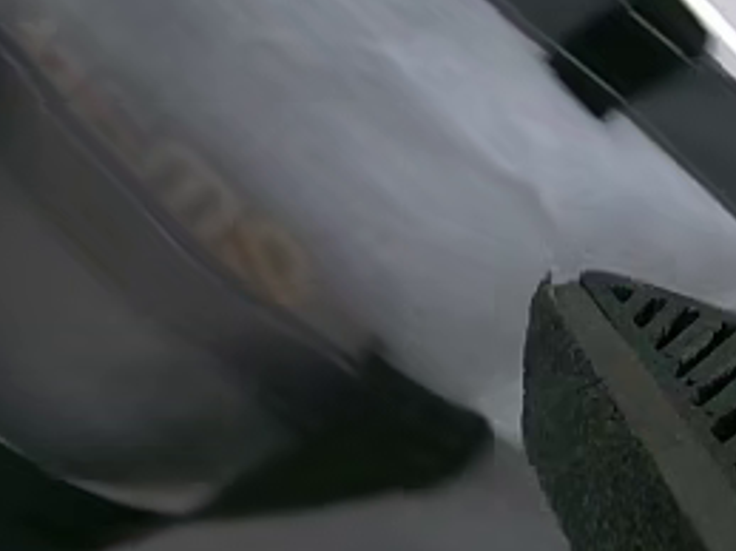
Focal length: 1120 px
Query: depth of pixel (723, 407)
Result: Depth: 9.5 cm.
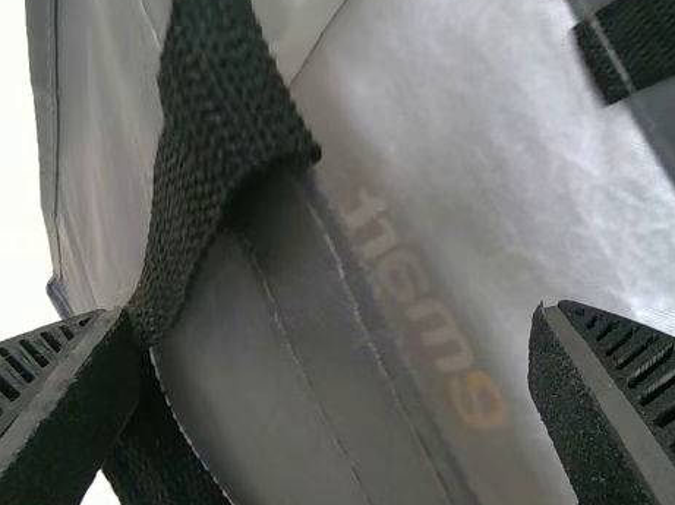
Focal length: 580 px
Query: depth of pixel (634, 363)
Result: Depth: 8.6 cm.
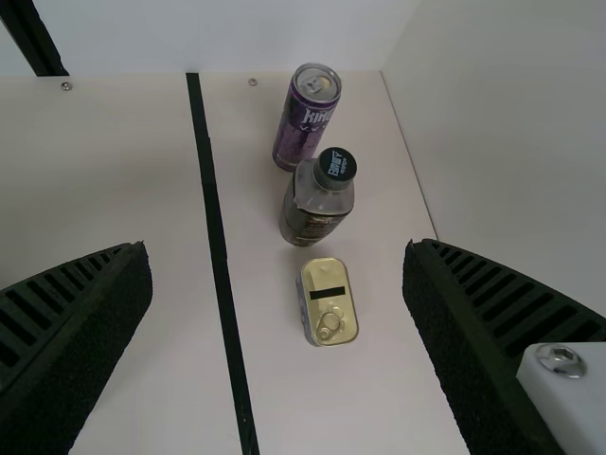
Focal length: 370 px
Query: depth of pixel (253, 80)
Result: Depth: 57.4 cm.
